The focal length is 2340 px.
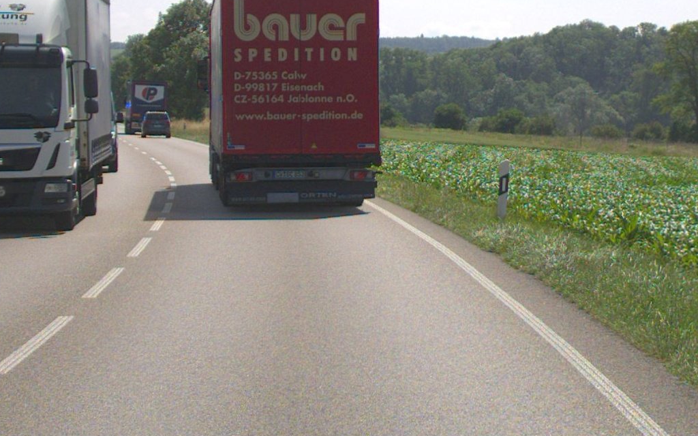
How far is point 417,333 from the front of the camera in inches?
660

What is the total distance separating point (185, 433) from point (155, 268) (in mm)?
12159

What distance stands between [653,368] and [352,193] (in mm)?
22376

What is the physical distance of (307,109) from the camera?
36.5 meters

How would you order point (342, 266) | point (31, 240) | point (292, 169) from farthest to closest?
1. point (292, 169)
2. point (31, 240)
3. point (342, 266)

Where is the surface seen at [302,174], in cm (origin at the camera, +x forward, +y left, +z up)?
(3687, 72, 69)

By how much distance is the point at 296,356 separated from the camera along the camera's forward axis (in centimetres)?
1509

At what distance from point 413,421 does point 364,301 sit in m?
7.68

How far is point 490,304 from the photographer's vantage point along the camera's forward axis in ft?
62.5

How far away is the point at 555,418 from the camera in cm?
1192

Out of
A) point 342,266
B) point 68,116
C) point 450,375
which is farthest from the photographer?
point 68,116

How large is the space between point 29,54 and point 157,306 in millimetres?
13718

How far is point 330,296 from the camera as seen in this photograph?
19.8 m

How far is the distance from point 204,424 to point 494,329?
544cm

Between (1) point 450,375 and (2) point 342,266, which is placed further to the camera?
(2) point 342,266

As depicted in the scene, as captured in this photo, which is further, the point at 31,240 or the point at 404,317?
the point at 31,240

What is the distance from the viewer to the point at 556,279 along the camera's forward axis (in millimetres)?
21950

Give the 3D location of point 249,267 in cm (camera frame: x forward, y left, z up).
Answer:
(2361, 101, -50)

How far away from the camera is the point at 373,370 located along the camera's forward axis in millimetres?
14221

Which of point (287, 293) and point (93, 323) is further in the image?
point (287, 293)

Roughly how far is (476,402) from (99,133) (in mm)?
21494

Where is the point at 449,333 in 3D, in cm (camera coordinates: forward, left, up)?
(1669, -72, -82)

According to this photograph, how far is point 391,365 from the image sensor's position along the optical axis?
14.5 metres
